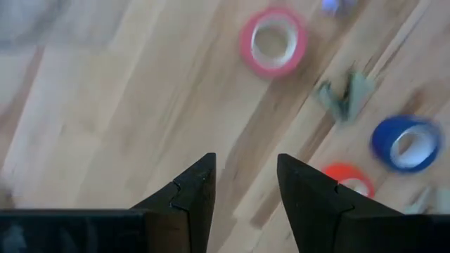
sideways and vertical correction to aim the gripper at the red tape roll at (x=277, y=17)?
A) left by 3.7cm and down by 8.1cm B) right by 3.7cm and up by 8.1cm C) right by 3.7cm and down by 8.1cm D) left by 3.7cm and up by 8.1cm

B

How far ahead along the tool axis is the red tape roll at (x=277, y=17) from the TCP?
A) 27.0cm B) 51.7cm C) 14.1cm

C

